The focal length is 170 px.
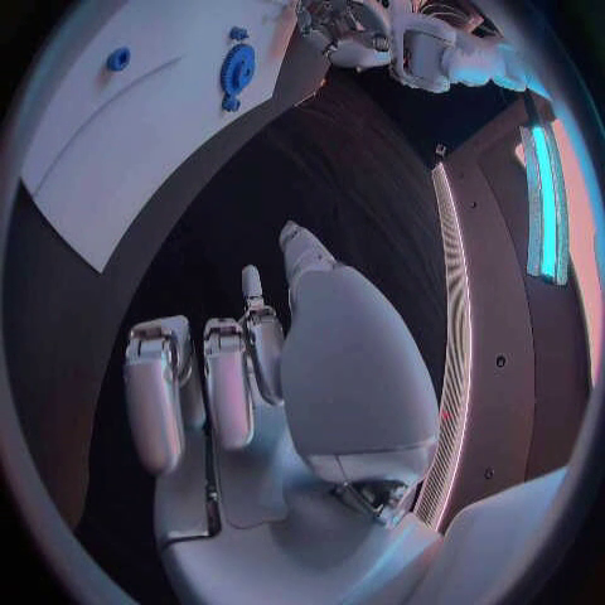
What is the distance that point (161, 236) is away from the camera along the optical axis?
21.4 cm

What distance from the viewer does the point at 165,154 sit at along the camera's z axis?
131 mm

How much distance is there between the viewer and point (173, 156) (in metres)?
0.146
